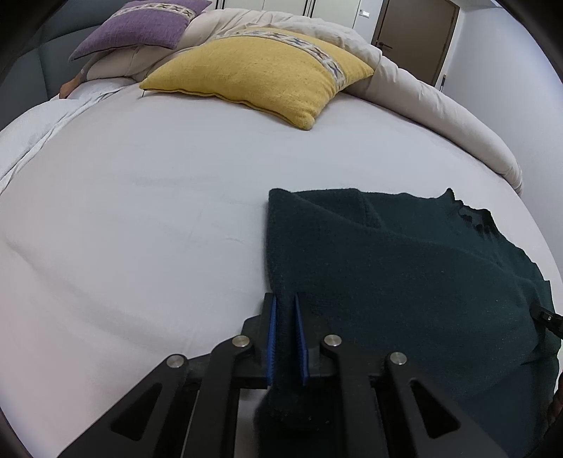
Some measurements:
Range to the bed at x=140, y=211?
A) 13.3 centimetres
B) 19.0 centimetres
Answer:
A
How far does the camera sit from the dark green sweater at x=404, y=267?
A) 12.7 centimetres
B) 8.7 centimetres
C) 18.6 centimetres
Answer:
A
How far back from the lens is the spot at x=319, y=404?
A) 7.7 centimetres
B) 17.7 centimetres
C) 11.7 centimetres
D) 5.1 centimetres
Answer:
A
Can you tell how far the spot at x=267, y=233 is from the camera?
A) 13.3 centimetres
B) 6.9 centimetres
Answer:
A
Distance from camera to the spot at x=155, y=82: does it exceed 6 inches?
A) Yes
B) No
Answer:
A
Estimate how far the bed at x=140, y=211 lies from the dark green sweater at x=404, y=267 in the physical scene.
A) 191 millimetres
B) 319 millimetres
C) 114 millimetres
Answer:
A
